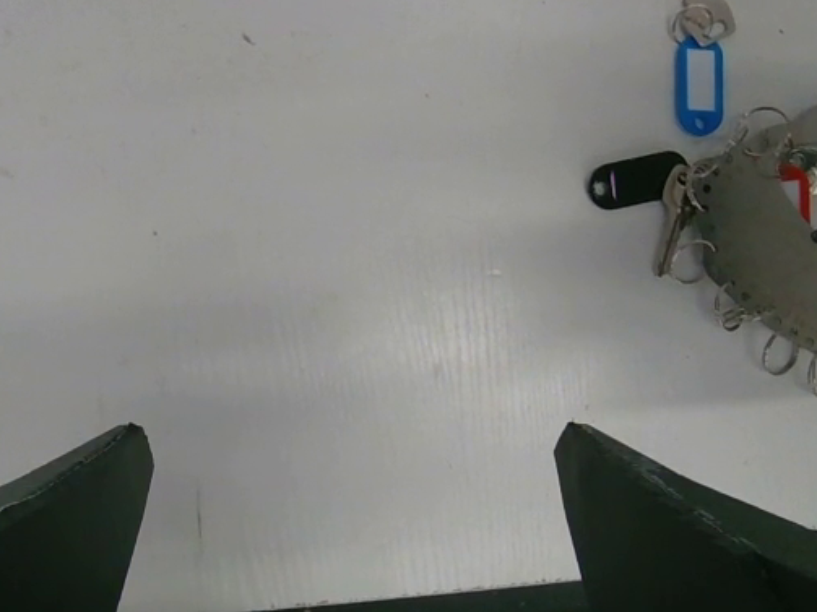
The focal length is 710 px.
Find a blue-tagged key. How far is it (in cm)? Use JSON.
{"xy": [697, 57], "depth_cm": 33.5}
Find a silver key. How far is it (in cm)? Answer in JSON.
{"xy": [707, 17], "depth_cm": 33.6}
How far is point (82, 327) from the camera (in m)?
0.338
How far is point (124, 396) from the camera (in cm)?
33.9
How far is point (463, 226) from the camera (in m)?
0.338
